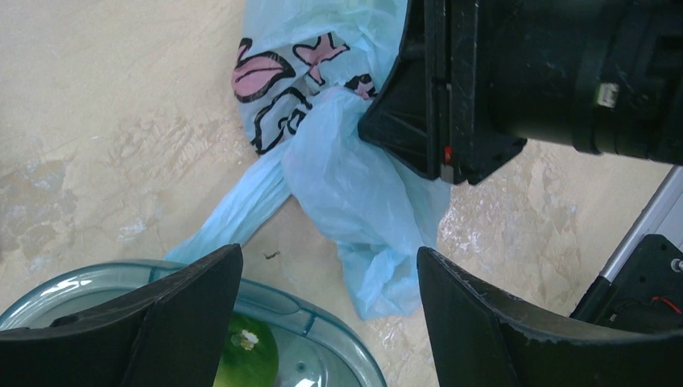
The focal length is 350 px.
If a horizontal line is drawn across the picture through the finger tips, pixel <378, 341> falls below it.
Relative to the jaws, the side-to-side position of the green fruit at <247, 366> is 55 mm to the left.
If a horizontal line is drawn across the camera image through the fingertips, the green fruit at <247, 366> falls below it.
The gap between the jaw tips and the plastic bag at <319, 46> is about 164 mm.
